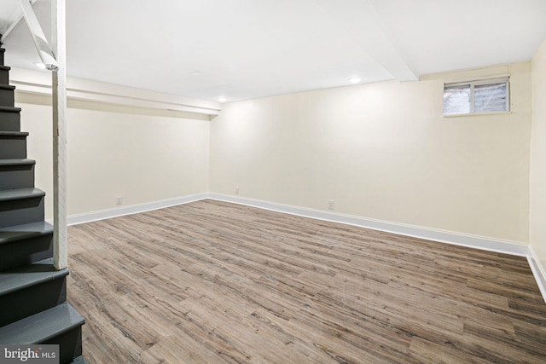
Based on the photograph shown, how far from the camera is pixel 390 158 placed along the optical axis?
4004 mm

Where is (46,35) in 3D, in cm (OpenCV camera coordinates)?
(-194, -126, 228)

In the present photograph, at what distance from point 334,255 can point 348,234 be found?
2.76 ft

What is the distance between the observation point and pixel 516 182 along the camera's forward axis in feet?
10.4

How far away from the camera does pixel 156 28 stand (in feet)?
7.57

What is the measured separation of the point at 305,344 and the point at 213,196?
5.04 metres

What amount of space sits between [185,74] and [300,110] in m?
2.11

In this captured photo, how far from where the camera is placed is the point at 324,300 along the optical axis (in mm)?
2211

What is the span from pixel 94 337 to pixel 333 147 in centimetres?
393

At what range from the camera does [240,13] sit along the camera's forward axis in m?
2.04

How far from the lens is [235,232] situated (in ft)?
13.1

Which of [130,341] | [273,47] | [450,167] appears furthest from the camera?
[450,167]

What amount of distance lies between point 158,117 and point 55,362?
4725 millimetres

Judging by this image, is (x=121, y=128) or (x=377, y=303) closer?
(x=377, y=303)

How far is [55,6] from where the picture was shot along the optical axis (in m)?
1.34

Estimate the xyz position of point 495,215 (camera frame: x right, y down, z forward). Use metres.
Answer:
(2.74, 0.41, 3.29)

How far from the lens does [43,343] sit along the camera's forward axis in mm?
1272

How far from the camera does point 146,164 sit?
17.0ft

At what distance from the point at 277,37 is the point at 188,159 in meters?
4.13

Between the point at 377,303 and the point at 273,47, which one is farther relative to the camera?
the point at 273,47

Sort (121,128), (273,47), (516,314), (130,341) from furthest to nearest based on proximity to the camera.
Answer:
1. (121,128)
2. (273,47)
3. (516,314)
4. (130,341)

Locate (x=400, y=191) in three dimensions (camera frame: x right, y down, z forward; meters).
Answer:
(1.89, 0.14, 3.95)

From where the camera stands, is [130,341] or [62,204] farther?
[130,341]
